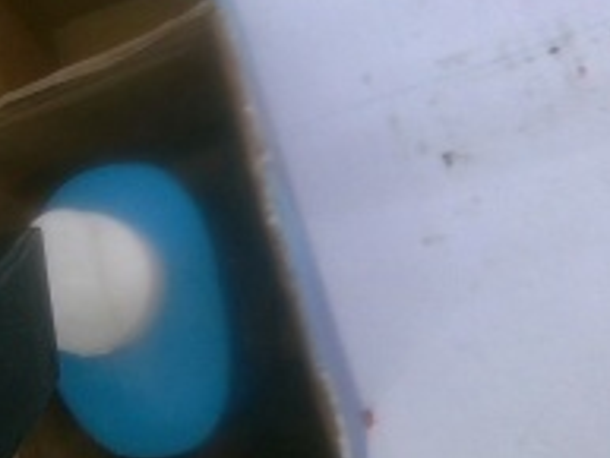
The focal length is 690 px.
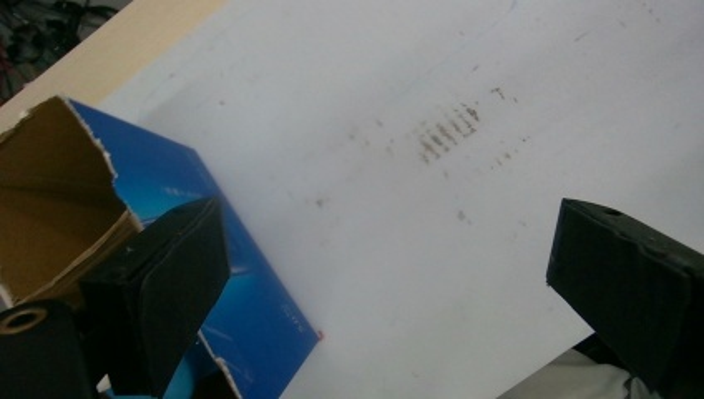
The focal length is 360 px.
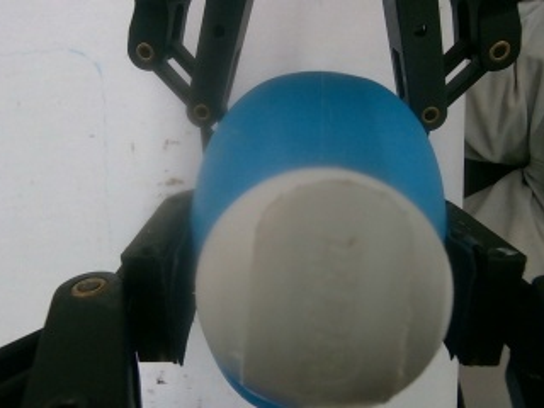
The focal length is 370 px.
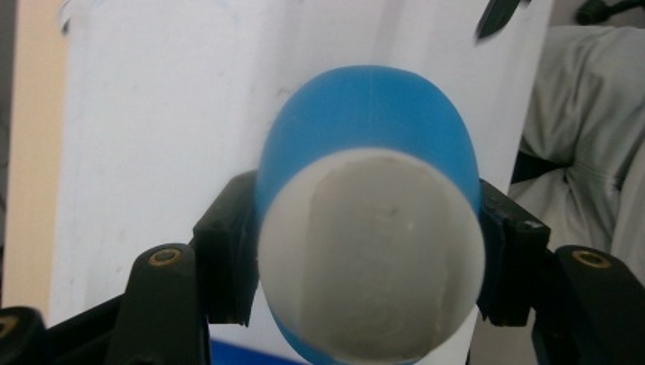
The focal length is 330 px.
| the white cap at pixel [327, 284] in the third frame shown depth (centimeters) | 7 |
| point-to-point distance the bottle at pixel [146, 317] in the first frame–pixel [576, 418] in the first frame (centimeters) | 24 |
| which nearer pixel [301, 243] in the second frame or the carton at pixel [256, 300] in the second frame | carton at pixel [256, 300] in the second frame |
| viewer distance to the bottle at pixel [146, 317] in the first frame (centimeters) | 18 |
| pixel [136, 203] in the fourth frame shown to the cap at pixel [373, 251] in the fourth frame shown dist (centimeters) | 39 |
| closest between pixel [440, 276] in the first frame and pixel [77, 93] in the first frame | pixel [77, 93] in the first frame |
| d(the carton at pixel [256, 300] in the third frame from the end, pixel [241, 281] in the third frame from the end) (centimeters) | 2 |
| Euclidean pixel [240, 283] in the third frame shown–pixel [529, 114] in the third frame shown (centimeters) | 46 |
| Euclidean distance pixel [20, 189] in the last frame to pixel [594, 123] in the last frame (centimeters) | 73 |
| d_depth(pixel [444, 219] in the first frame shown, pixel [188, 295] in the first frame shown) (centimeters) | 16 |
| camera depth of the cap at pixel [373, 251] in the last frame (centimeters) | 7 |
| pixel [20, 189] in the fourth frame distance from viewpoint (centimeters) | 42 |
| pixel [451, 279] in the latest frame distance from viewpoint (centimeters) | 7 |
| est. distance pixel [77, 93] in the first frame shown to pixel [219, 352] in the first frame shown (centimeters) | 9 |
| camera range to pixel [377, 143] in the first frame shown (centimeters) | 35 |
